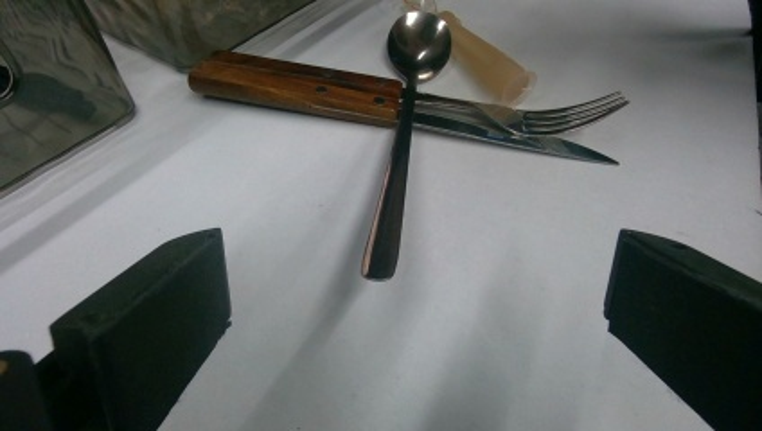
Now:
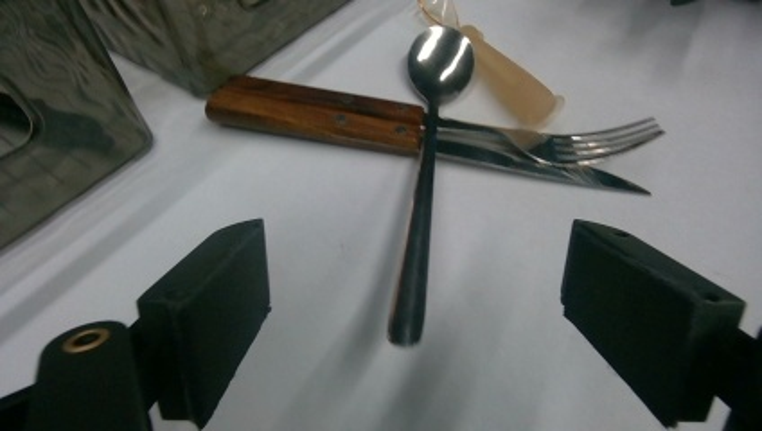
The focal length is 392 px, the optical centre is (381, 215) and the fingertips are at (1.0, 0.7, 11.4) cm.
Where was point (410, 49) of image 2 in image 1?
[390, 31]
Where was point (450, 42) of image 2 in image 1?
[427, 25]
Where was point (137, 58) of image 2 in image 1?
[122, 35]
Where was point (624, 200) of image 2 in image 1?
[594, 169]
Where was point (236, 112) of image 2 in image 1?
[218, 81]
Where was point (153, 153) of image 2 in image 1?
[135, 121]
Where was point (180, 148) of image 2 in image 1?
[162, 117]
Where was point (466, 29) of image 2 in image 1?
[443, 14]
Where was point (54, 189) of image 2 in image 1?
[32, 150]
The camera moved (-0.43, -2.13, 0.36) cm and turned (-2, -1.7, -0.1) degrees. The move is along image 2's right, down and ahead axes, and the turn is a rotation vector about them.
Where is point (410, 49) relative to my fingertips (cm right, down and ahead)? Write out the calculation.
Same point in image 1: (390, 31)
Lens distortion: small
With the camera's turn undone = (390, 31) rotated by (2, 1.7, 0.1) degrees = (402, 14)
Disparity in y = 14 - 49 = -35 px
Pixels from centre = 14 - 215 = -201 px
Depth = (focal length * move down - pixels from centre * move ahead) / disparity = (392 * (-2.13) - (-201) * 0.36) / (-35) = (-834.96 - (-72.36)) / (-35) = -762.6 / (-35) = 21.8 cm
Right of the camera = (x - centre x) * depth / focal length = (410 - 381) * 21.8 / 392 = 1.6 cm
Down from the camera = (y - centre y) * depth / focal length = (49 - 215) * 21.8 / 392 = -9.2 cm
Offset = (right, down, depth) - fingertips = (1.6, -9.2, 21.8) - (1.0, 0.7, 11.4) = (0.6, -9.9, 10.4) cm
Between the fingers? no
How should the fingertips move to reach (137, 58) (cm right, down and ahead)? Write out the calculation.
Same point in image 1: (122, 35)
Lens distortion: small
With the camera's turn undone = (122, 35) rotated by (2, 1.7, 0.1) degrees = (135, 21)
Disparity in y = 21 - 58 = -37 px
Pixels from centre = 21 - 215 = -194 px
Depth = (focal length * move down - pixels from centre * move ahead) / disparity = (392 * (-2.13) - (-194) * 0.36) / (-37) = (-834.96 - (-69.84)) / (-37) = -765.12 / (-37) = 20.7 cm
Right of the camera ~ -13.0 cm
Down from the camera ~ -8.4 cm
Offset = (right, down, depth) - fingertips = (-13.0, -8.4, 20.7) - (1.0, 0.7, 11.4) = (-14.0, -9.1, 9.3) cm
Between the fingers? no
